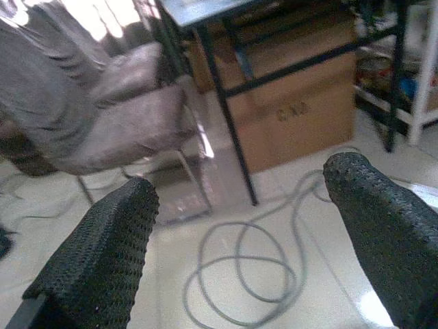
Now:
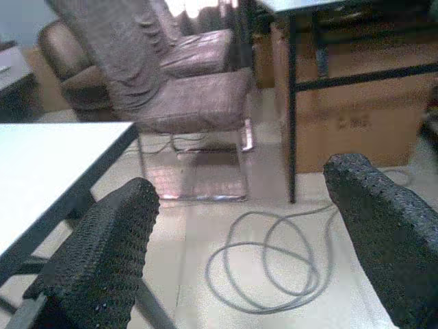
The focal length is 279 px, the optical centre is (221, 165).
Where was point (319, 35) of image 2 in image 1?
[235, 37]
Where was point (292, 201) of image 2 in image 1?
[254, 203]
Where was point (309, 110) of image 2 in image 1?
[247, 110]
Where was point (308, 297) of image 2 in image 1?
[289, 301]
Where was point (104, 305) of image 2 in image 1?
on the gripper
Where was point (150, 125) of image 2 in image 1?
[88, 166]
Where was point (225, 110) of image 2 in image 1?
[162, 132]
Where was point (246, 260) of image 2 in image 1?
[222, 278]
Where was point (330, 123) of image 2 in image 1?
[271, 118]
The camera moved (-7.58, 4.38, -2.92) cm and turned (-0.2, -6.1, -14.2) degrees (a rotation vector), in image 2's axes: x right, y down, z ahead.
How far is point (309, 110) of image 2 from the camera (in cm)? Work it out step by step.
In image 1: (247, 110)
Lens distortion: small
Corrected for the turn = (247, 110) rotated by (0.2, 6.1, 14.2) degrees = (290, 120)
Shift in x = 290 − 309 = -19 px
Pixels from centre = 290 − 221 = 69 px
Depth = (focal length × move right − pixels from centre × move ahead) ÷ shift = (279 × (-7.58) − 69 × (-2.92)) ÷ (-19) = (-2114.82 − (-201.48)) ÷ (-19) = -1913.34 ÷ (-19) = 100.7 cm
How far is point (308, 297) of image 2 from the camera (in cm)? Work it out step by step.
In image 1: (289, 301)
Lens distortion: small
Corrected for the turn = (289, 301) rotated by (0.2, 6.1, 14.2) degrees = (284, 320)
Shift in x = 284 − 308 = -24 px
Pixels from centre = 284 − 221 = 63 px
Depth = (focal length × move right − pixels from centre × move ahead) ÷ shift = (279 × (-7.58) − 63 × (-2.92)) ÷ (-24) = (-2114.82 − (-183.96)) ÷ (-24) = -1930.86 ÷ (-24) = 80.5 cm
